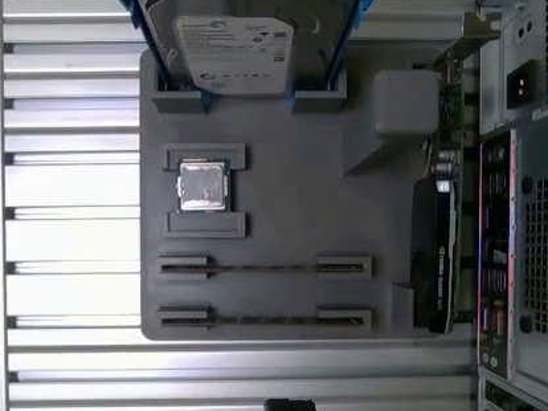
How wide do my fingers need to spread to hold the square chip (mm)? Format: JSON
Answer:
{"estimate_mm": 34}
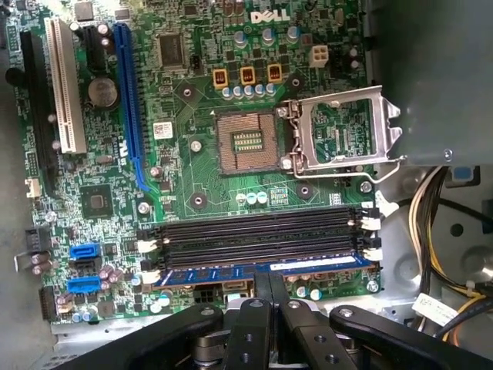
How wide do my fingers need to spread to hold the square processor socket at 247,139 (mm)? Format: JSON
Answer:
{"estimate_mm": 40}
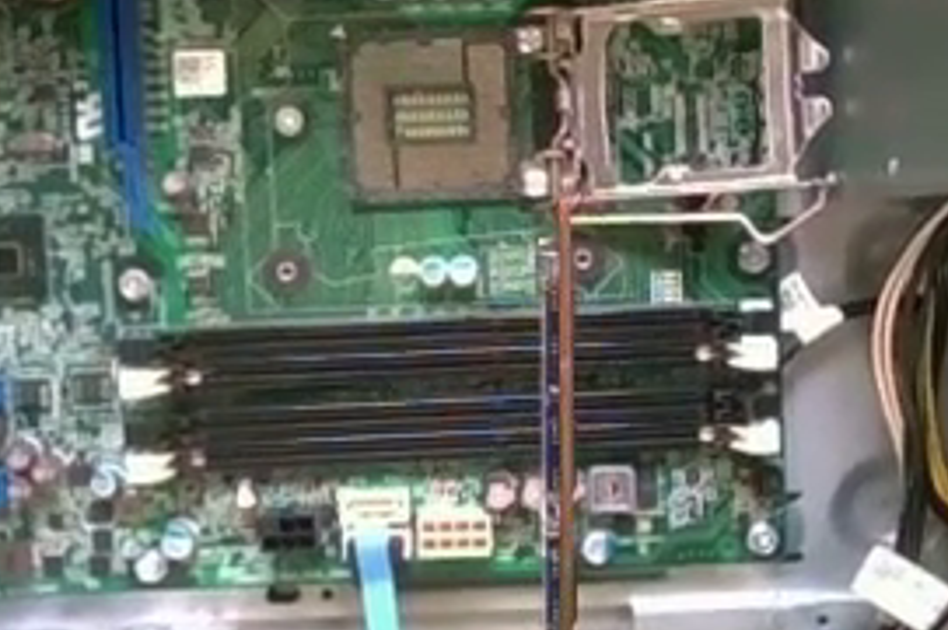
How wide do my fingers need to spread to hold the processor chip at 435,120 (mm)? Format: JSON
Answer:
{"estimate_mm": 42}
